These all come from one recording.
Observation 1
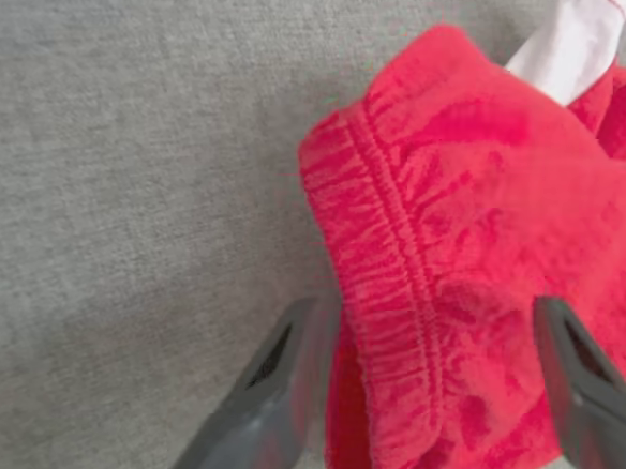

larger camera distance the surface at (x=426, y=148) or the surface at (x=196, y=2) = the surface at (x=196, y=2)
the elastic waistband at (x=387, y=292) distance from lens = 0.110m
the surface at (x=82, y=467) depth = 0.127m
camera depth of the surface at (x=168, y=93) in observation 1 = 0.137m
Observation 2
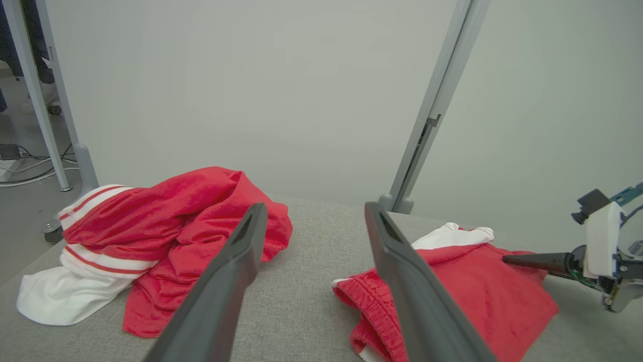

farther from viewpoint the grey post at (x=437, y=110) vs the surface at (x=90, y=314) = the grey post at (x=437, y=110)
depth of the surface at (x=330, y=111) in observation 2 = 0.649m
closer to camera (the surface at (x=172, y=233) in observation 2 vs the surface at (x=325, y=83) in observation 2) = the surface at (x=172, y=233) in observation 2
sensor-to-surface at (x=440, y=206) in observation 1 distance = 0.108m
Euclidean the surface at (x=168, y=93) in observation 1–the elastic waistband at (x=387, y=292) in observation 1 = 0.071m
